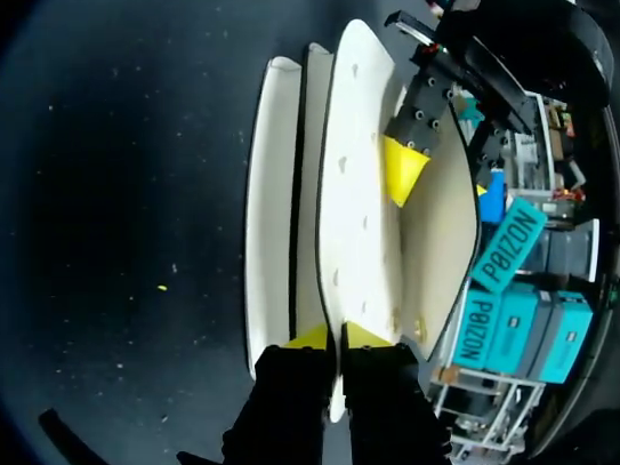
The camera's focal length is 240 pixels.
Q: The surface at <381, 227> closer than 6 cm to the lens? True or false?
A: False
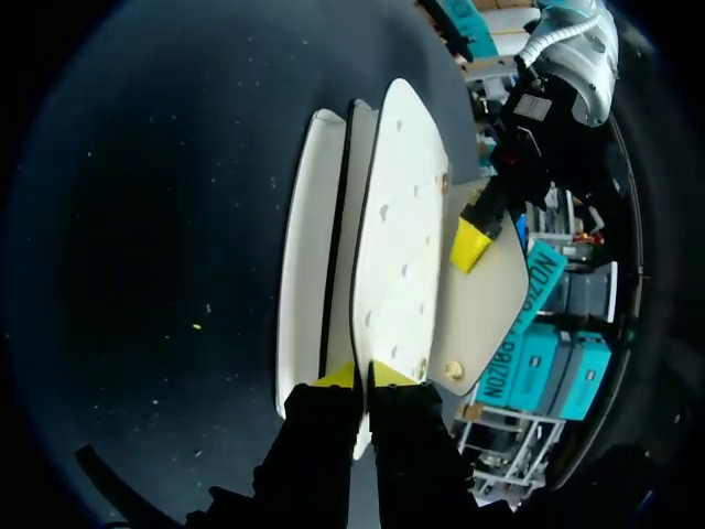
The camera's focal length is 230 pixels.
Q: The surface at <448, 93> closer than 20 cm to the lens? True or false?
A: False
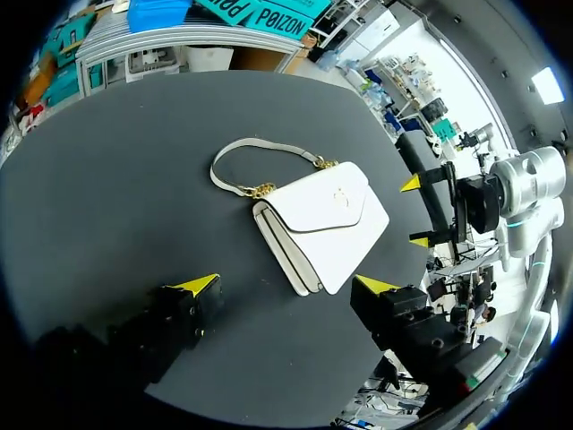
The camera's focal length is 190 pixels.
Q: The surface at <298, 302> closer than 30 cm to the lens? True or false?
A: True
